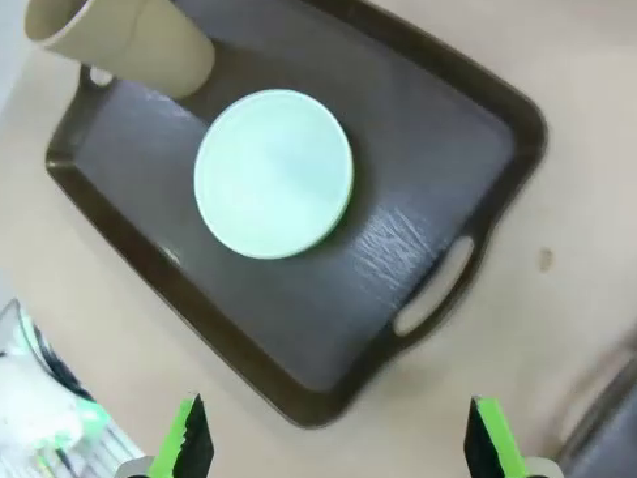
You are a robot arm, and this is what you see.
lens-to-surface at (133, 79) distance: 35 centimeters
depth at the surface at (492, 159): 32 centimeters
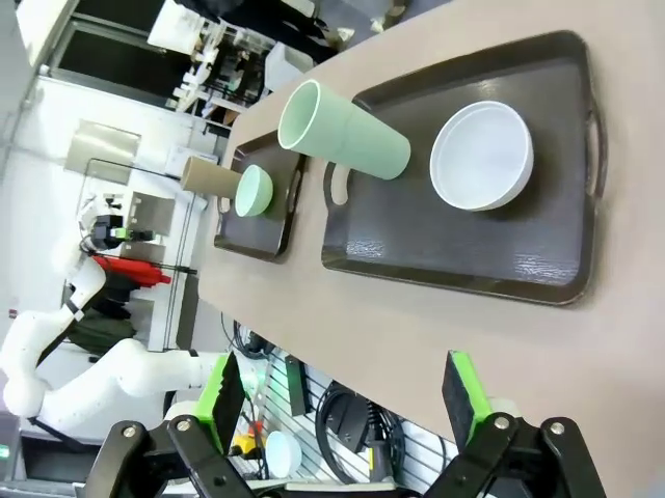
lens-to-surface at (106, 341) distance: 334 centimeters
depth at the surface at (623, 387): 24 centimeters
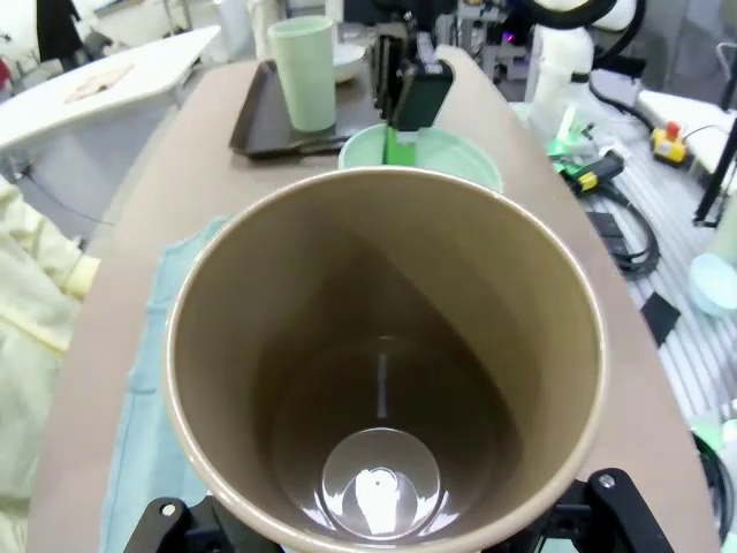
lens-to-surface at (544, 67) distance: 74 centimeters
depth at the surface at (210, 37): 115 centimeters
